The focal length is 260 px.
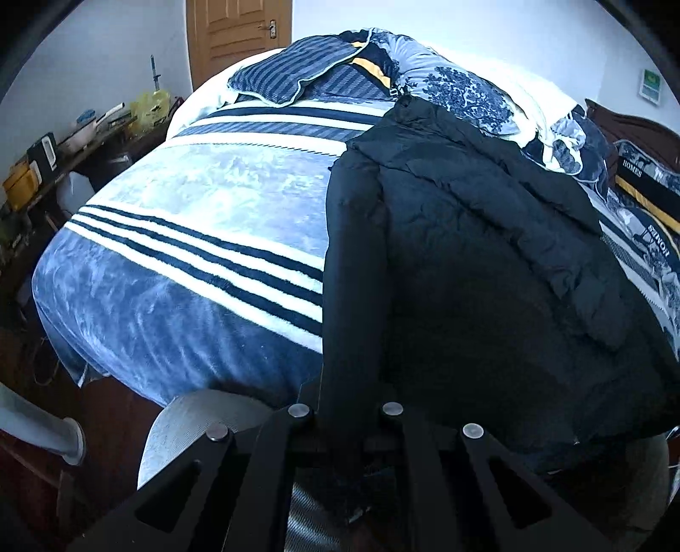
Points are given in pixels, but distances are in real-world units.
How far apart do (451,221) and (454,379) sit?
0.131 metres

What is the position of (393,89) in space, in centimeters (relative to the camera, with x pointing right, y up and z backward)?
(19.8, 73.5, -71.8)

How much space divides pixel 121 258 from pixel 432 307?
320 millimetres

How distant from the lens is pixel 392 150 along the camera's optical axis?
23.6cm

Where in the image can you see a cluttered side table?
(63, 139)

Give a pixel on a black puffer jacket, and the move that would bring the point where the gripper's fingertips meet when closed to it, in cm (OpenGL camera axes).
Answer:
[480, 271], offset (10.9, 5.1, -4.8)

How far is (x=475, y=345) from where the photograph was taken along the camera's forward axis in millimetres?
150

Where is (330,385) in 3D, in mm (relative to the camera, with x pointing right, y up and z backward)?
(-3, -35, -94)

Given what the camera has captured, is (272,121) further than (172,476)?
Yes

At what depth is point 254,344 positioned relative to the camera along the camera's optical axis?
18.5 cm

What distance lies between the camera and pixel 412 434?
0.214 feet

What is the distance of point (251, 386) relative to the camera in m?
0.172

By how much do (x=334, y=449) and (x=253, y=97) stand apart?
1035 millimetres

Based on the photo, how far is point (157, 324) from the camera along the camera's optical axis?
7.44 inches

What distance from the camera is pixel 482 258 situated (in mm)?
185

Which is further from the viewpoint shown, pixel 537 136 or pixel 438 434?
pixel 537 136

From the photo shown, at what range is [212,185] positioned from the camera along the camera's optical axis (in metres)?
0.287

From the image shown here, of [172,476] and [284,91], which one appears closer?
[172,476]

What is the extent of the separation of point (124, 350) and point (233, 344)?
128 millimetres
